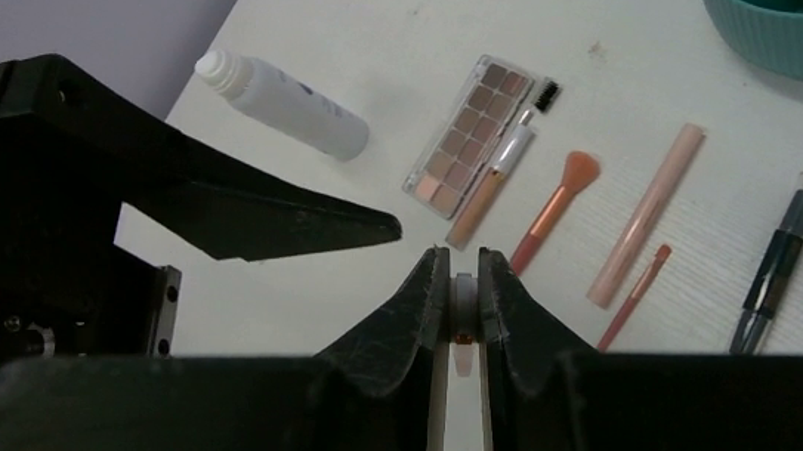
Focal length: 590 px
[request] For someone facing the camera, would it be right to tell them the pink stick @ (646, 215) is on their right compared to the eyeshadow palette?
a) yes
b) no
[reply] b
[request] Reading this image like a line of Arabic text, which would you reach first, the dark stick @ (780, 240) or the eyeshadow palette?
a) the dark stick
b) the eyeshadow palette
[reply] a
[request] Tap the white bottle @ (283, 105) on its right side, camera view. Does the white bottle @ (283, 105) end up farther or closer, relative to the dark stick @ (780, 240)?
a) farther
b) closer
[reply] a
